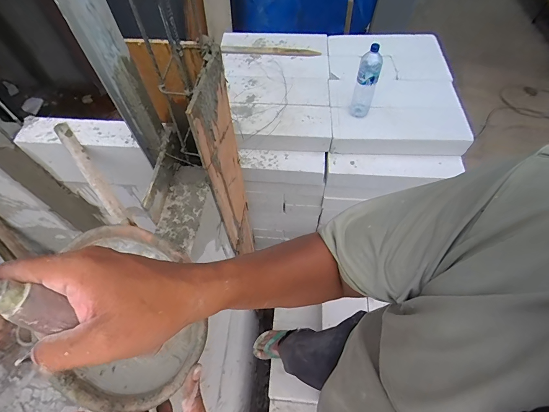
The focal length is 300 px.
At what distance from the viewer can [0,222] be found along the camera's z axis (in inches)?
51.94

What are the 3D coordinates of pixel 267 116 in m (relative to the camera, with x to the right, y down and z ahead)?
(-0.033, -0.406, 1.366)

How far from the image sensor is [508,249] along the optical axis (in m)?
0.207

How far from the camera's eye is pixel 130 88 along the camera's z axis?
64.9cm

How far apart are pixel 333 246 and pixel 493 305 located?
174 mm

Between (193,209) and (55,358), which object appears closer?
(55,358)

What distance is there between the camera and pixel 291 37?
158.6 centimetres

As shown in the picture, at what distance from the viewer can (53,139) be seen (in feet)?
2.840

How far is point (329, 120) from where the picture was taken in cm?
135.0

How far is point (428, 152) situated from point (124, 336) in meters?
1.425

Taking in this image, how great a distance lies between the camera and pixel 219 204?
90.0 centimetres

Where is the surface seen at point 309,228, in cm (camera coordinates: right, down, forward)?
(20.0, 13.1, 173.1)

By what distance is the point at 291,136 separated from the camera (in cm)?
132.0

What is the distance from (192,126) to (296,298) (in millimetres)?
434

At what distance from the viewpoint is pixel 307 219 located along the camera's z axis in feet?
5.455

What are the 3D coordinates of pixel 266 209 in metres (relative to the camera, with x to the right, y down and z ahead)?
(-0.042, 0.022, 1.646)

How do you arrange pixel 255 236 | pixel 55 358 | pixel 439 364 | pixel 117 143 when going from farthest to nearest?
1. pixel 255 236
2. pixel 117 143
3. pixel 439 364
4. pixel 55 358

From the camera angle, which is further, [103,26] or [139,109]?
[139,109]

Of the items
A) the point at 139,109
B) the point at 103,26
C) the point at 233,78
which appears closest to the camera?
the point at 103,26

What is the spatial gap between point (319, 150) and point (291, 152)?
0.430ft

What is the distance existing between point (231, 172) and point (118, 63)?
17.96 inches

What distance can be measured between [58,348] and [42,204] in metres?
1.273

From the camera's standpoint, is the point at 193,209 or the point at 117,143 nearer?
the point at 193,209
